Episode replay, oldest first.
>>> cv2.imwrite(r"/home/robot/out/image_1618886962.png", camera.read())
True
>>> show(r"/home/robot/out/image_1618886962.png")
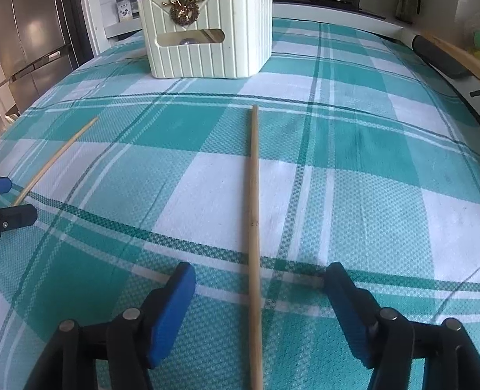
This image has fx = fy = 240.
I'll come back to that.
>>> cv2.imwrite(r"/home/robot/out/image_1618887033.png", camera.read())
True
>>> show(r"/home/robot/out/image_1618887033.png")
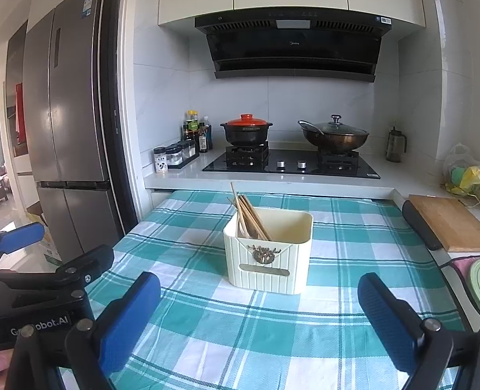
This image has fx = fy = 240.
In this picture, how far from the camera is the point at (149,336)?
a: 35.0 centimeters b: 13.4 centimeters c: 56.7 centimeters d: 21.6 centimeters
a: 35.0 centimeters

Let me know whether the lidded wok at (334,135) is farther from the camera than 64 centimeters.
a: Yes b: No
a: Yes

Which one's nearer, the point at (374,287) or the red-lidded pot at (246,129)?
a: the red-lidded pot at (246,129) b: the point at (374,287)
b: the point at (374,287)

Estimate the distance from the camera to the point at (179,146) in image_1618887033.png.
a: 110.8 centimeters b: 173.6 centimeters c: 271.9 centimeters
a: 110.8 centimeters

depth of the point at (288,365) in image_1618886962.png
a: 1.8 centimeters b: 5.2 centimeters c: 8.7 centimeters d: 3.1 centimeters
c: 8.7 centimeters

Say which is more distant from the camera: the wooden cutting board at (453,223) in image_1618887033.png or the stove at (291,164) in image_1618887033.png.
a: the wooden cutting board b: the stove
b: the stove

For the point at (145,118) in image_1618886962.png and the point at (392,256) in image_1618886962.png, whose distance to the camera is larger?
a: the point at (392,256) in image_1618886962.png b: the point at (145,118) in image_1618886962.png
b: the point at (145,118) in image_1618886962.png

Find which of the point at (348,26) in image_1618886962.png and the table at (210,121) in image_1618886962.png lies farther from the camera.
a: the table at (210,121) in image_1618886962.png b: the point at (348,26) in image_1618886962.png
b: the point at (348,26) in image_1618886962.png

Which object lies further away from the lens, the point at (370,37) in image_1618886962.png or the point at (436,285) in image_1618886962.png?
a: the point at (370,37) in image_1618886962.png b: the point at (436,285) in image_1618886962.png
a: the point at (370,37) in image_1618886962.png

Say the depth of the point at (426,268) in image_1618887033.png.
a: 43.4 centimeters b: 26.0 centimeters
a: 43.4 centimeters

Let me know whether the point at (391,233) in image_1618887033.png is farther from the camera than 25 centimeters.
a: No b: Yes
b: Yes

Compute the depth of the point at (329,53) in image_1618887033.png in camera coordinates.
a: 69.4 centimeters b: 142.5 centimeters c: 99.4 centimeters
c: 99.4 centimeters

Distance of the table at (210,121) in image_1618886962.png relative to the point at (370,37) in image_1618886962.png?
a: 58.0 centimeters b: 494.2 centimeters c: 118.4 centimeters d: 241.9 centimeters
a: 58.0 centimeters

